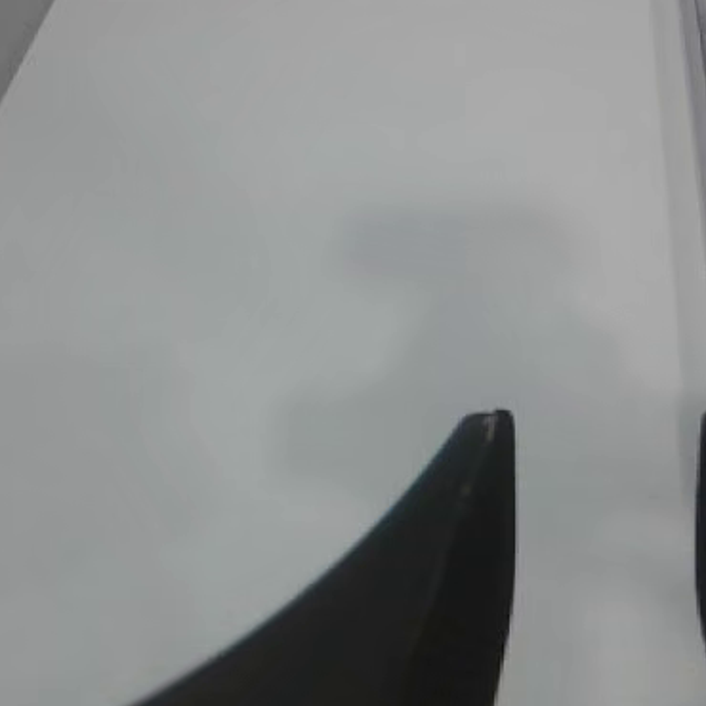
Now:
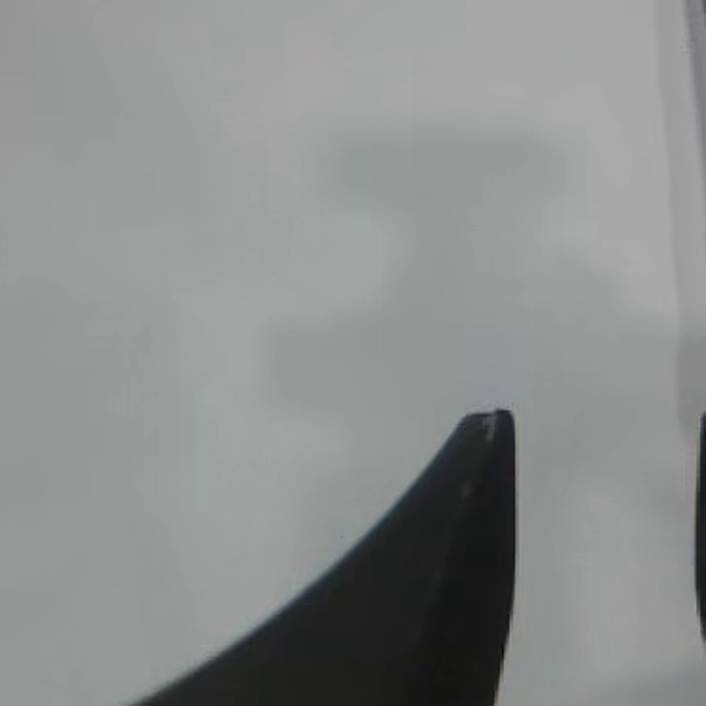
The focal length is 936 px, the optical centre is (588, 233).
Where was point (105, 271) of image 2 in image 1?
[127, 323]
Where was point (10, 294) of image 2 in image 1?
[34, 345]
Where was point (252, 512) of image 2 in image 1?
[266, 556]
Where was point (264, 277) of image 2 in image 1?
[279, 327]
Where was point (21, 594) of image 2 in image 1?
[40, 637]
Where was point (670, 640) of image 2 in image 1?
[676, 680]
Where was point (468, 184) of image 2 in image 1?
[477, 235]
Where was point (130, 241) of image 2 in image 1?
[151, 293]
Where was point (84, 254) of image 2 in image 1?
[107, 306]
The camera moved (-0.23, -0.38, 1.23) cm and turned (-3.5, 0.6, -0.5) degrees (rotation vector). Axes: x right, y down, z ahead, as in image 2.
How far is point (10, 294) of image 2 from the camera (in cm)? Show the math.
Match in image 1: (34, 345)
Lens distortion: too large to triangulate
Depth ≈ 37.9 cm
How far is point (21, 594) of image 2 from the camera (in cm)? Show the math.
Match in image 1: (40, 637)
Lens distortion: too large to triangulate
Depth ≈ 30.9 cm
